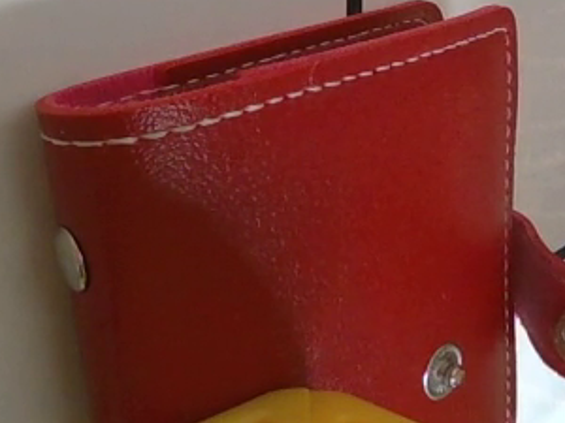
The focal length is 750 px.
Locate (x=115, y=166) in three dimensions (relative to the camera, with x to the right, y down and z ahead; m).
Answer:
(-0.016, -0.004, 0.071)

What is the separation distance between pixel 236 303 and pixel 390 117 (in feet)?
0.10

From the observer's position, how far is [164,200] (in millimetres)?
74

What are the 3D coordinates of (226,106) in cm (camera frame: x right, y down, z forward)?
(-0.6, -1.1, 7.6)

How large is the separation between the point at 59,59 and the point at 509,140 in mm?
71

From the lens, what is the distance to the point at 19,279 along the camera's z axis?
0.08 meters

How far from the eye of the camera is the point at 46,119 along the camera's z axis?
7.1 centimetres

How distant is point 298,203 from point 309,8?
0.03 m

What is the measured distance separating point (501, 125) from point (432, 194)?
1.9 cm

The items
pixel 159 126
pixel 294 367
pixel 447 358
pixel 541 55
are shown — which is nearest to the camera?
pixel 159 126

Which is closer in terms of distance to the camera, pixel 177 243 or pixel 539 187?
pixel 177 243

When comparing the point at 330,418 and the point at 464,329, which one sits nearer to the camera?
the point at 330,418

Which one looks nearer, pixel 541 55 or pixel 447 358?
pixel 447 358

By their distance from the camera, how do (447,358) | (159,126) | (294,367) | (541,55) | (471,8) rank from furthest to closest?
1. (541,55)
2. (471,8)
3. (447,358)
4. (294,367)
5. (159,126)

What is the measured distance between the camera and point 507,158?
0.12 meters

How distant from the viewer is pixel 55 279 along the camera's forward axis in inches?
3.25

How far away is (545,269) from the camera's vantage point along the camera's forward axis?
12.2 cm

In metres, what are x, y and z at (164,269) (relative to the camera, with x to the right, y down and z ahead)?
(-0.012, 0.006, 0.076)

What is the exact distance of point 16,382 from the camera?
0.268 feet

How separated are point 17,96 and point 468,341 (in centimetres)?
7.7

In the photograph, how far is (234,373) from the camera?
0.09 metres

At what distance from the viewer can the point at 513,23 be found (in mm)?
111

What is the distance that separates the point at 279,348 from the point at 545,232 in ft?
0.36
